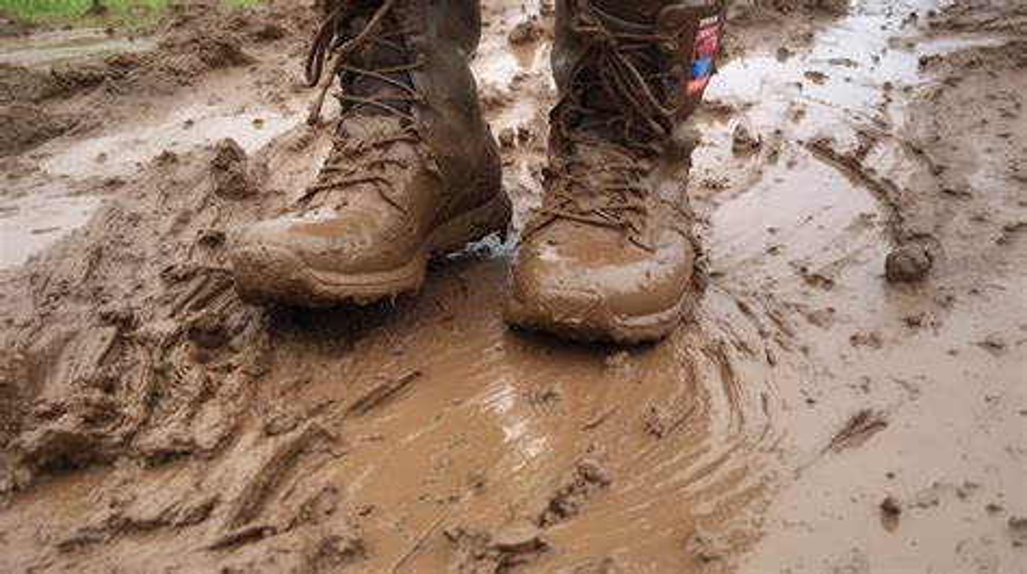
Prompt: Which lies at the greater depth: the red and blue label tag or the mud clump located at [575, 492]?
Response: red and blue label tag

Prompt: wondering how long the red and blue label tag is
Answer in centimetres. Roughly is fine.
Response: 6

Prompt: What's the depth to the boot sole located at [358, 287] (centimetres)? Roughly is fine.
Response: 81

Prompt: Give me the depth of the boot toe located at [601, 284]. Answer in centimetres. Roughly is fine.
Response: 81

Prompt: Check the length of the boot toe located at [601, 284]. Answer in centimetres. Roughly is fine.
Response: 12

